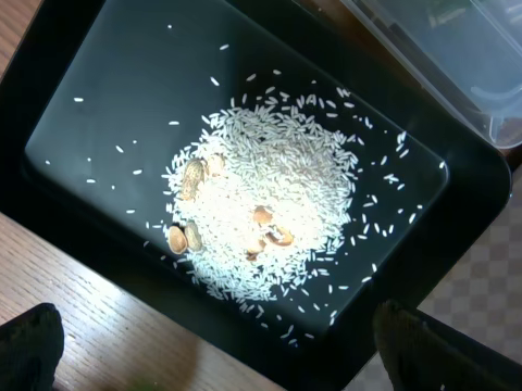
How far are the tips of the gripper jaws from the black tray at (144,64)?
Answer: 180 mm
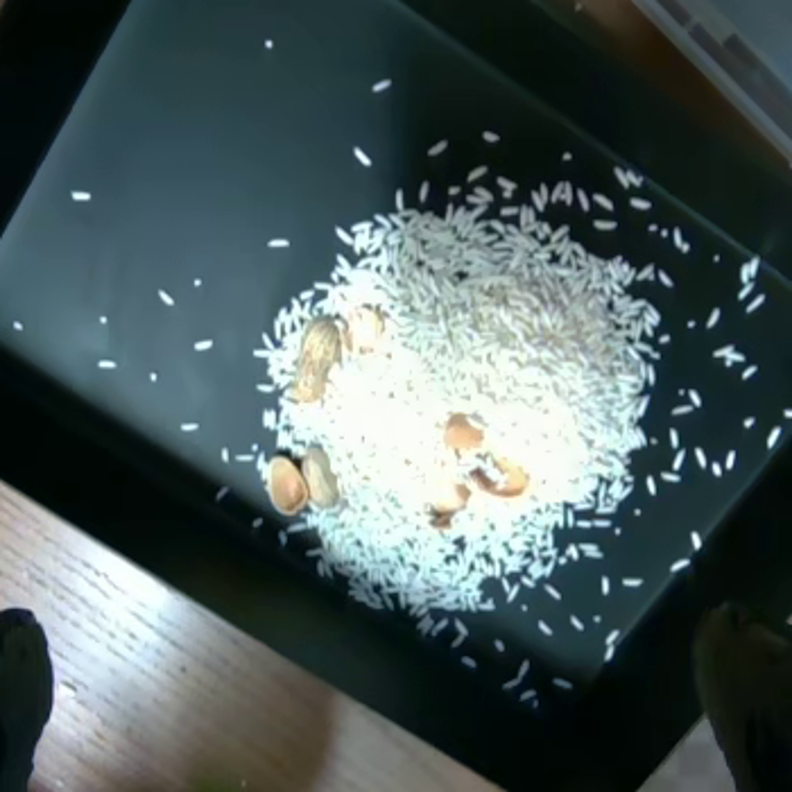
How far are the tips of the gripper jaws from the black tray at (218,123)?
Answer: 179 mm
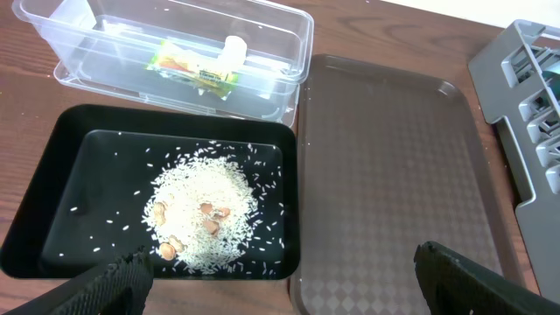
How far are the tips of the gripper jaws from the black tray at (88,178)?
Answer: 319 mm
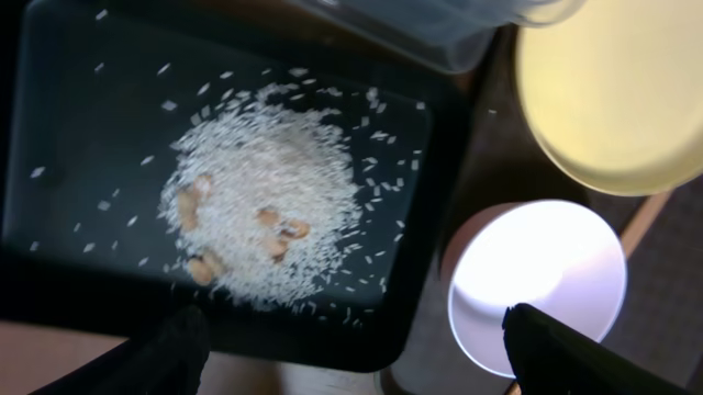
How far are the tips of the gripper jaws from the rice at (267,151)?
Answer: 155 mm
